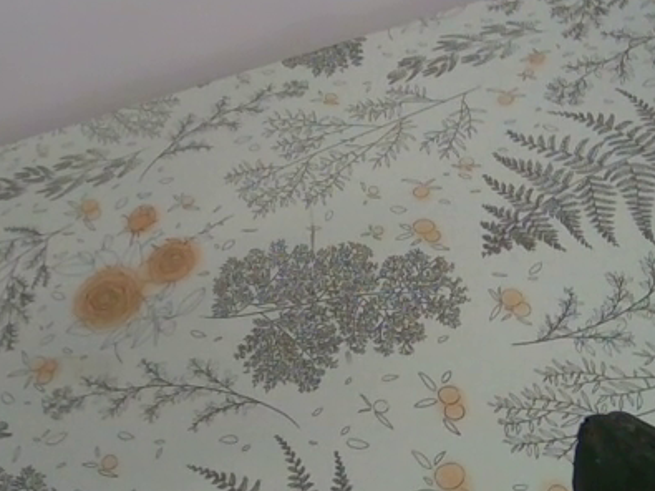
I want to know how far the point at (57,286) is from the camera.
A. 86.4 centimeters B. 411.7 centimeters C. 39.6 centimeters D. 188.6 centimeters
C
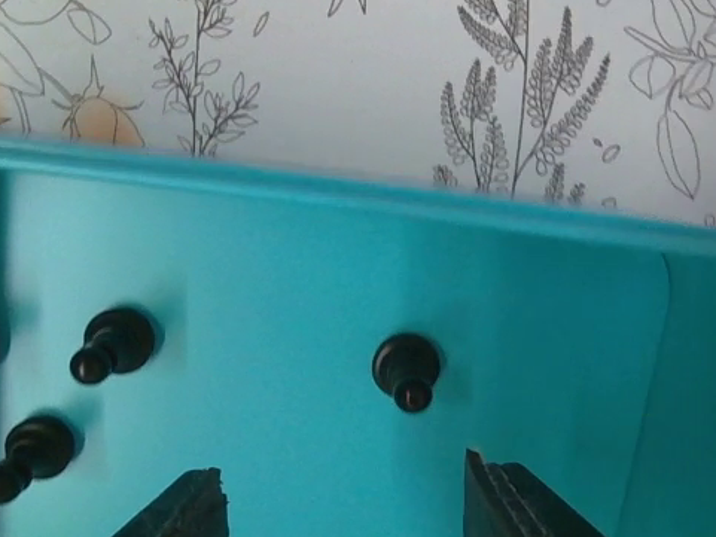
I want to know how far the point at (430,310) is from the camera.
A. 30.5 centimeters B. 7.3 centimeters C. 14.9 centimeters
C
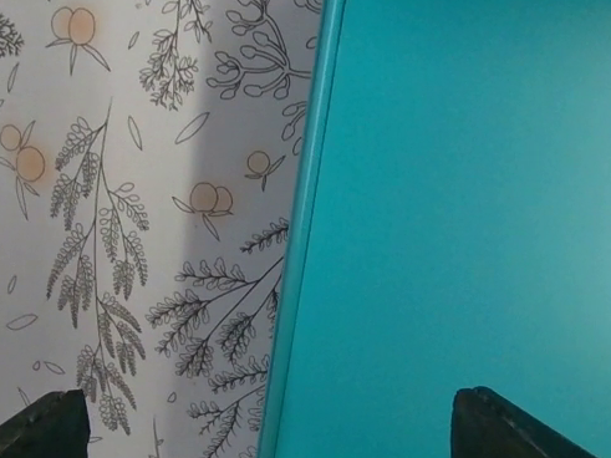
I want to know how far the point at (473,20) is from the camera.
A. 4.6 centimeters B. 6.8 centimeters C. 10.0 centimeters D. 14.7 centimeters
D
